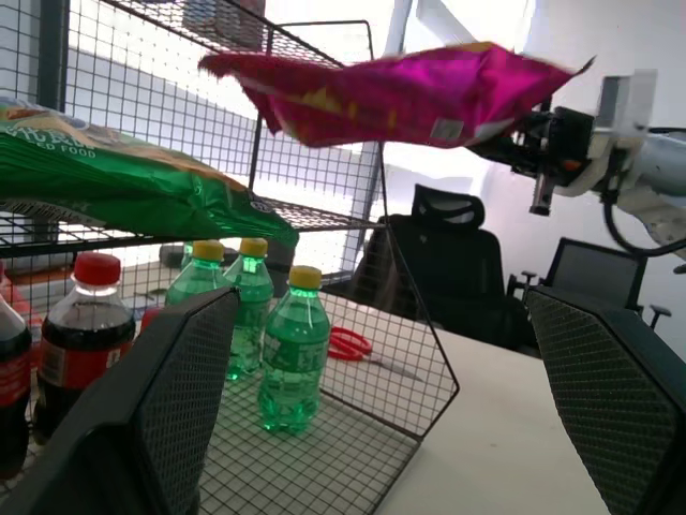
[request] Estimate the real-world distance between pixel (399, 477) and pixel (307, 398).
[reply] ~10.9 centimeters
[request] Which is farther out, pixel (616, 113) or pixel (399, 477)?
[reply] pixel (399, 477)
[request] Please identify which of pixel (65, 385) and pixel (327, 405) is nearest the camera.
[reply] pixel (65, 385)
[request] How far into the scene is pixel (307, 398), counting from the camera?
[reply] ~40.4 centimeters
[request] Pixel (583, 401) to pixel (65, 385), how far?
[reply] ~33.9 centimeters
